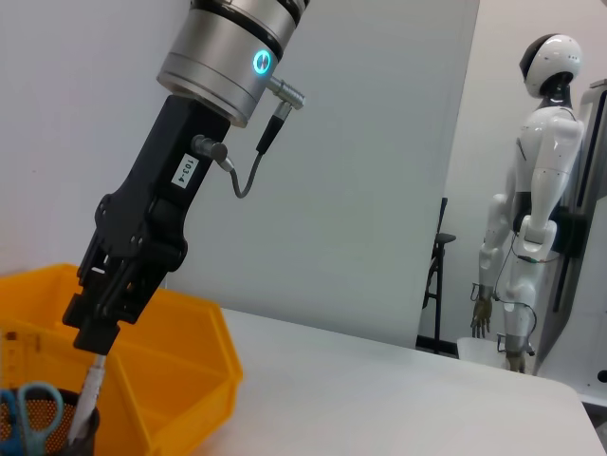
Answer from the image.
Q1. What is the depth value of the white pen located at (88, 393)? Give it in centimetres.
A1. Approx. 35.0 centimetres.

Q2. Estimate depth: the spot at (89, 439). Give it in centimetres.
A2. Approx. 33.7 centimetres.

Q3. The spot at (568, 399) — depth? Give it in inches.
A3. Approx. 28.1 inches.

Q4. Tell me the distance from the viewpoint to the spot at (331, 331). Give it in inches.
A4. Approx. 33.8 inches.

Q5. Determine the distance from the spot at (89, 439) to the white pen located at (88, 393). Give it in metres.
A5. Approx. 0.027 metres.

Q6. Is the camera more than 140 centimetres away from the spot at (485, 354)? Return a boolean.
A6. True

